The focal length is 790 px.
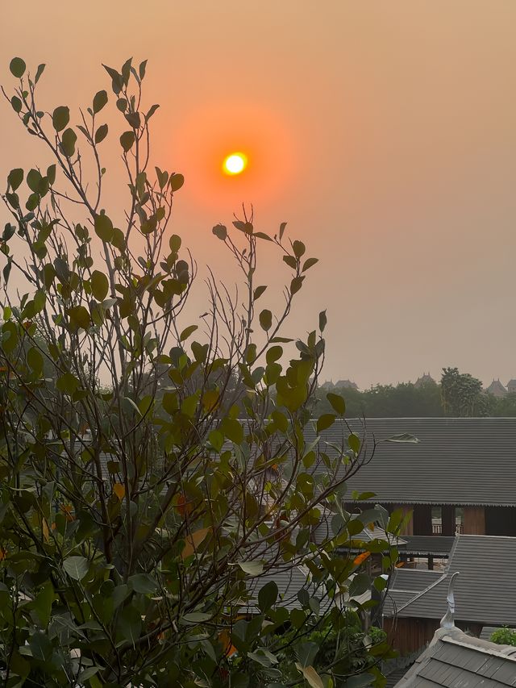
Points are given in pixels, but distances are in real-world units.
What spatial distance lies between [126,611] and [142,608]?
12 centimetres

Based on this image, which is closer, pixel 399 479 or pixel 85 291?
pixel 85 291

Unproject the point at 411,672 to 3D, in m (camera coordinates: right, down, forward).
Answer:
(1.19, 2.55, 6.17)

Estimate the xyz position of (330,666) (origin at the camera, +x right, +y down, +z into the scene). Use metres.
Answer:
(0.23, 1.02, 2.51)

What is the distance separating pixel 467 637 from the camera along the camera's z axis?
6543mm

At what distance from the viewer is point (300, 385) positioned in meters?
2.34

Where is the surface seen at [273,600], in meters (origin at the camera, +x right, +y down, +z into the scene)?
(0.05, 0.79, 2.44)

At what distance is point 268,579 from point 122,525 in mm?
18974

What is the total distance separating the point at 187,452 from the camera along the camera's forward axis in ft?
7.87

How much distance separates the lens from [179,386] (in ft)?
8.72

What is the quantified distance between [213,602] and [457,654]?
416cm

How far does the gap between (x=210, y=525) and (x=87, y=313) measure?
0.78m

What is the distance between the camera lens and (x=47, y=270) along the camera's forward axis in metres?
2.49

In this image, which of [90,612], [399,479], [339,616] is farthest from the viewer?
[399,479]

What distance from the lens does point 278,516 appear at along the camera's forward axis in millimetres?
2518

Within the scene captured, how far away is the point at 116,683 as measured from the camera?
2.25 m

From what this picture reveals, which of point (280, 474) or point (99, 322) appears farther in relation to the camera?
point (280, 474)

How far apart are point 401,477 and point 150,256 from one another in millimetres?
31224

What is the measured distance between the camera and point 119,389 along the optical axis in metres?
2.51

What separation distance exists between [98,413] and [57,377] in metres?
0.33

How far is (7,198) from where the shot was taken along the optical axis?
2.67 metres

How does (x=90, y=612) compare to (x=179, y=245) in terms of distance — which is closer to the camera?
(x=90, y=612)

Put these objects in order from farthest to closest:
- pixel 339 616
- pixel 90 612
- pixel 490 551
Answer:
pixel 490 551 > pixel 339 616 > pixel 90 612
